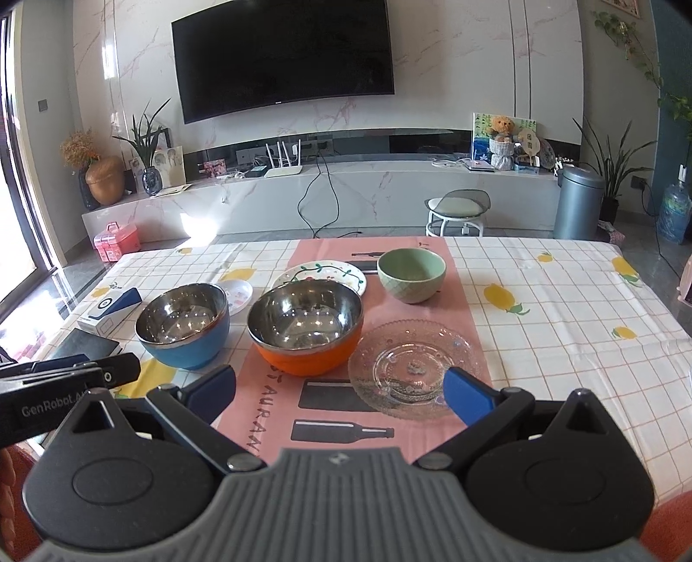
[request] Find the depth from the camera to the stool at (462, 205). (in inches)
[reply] The stool at (462, 205) sits about 48.2 inches away.
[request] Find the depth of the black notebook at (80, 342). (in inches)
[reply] The black notebook at (80, 342) sits about 14.8 inches away.
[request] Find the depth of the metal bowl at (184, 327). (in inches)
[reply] The metal bowl at (184, 327) sits about 14.9 inches away.
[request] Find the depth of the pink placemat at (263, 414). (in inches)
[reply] The pink placemat at (263, 414) sits about 12.1 inches away.
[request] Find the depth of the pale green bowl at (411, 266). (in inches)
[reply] The pale green bowl at (411, 266) sits about 18.5 inches away.
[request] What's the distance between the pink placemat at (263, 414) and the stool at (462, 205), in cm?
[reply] That's roughly 118.1 centimeters.
